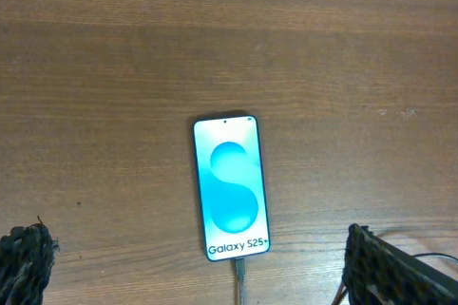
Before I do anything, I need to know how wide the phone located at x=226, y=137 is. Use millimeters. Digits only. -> 73
